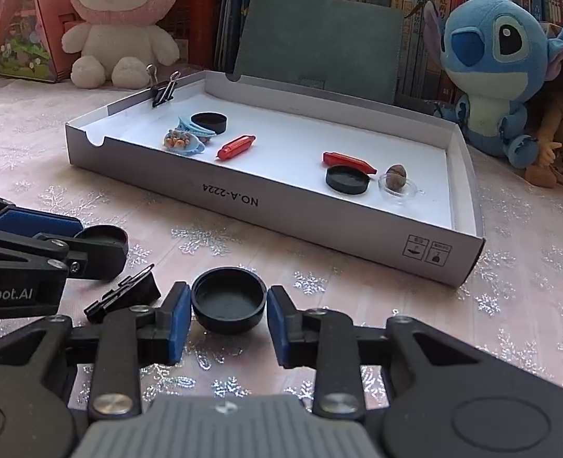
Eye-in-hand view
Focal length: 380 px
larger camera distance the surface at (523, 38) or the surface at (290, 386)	the surface at (523, 38)
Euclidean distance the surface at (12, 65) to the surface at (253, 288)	610 millimeters
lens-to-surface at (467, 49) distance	361 millimeters
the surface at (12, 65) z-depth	486 millimeters
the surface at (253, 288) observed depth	162 millimeters
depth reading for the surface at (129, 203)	247 millimeters
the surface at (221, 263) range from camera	214 millimeters
